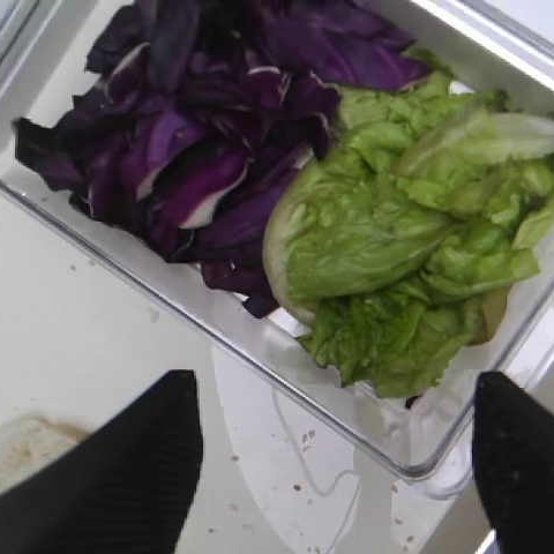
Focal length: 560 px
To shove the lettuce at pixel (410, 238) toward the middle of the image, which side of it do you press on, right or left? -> Right.
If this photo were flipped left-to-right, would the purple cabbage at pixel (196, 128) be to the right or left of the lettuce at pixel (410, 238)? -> Right.
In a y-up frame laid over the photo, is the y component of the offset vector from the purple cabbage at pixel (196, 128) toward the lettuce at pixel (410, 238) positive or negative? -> Negative.
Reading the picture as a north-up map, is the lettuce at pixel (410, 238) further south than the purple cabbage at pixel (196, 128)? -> Yes.
